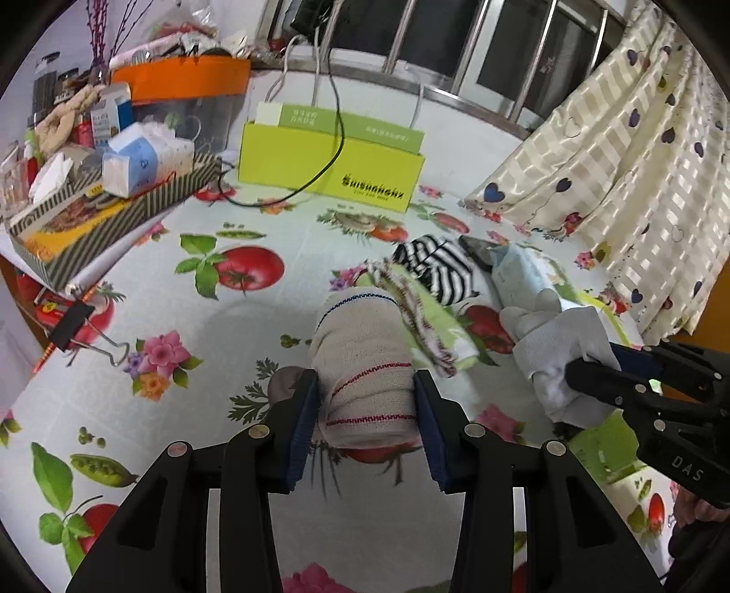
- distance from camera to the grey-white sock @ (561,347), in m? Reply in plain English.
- From the lens, the grey-white sock @ (561,347) is about 0.129 m away.
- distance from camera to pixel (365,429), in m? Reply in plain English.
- From the lens, pixel (365,429) is about 0.100 m away.
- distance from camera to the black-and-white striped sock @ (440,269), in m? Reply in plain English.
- From the lens, the black-and-white striped sock @ (440,269) is about 0.228 m away.
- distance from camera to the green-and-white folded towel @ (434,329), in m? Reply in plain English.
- From the lens, the green-and-white folded towel @ (434,329) is about 0.194 m away.
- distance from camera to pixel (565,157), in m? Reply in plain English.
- From the lens, pixel (565,157) is about 0.421 m away.
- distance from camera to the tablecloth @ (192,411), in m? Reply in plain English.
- From the lens, the tablecloth @ (192,411) is about 0.137 m away.
